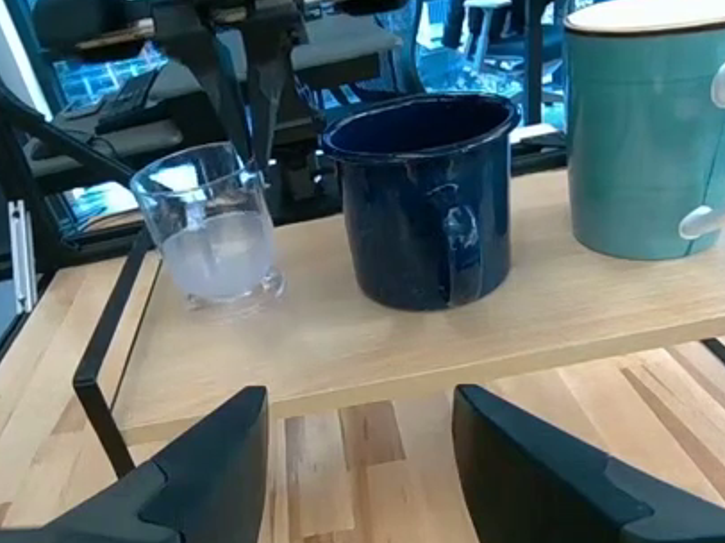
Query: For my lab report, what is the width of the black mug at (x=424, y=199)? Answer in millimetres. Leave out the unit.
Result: 84
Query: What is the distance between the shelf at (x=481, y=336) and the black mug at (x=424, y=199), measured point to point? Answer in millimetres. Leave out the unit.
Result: 74
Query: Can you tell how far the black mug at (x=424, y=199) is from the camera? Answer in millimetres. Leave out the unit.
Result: 268
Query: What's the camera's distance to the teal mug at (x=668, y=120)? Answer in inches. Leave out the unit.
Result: 10.4
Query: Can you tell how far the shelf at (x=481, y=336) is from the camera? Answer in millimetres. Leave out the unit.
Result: 286
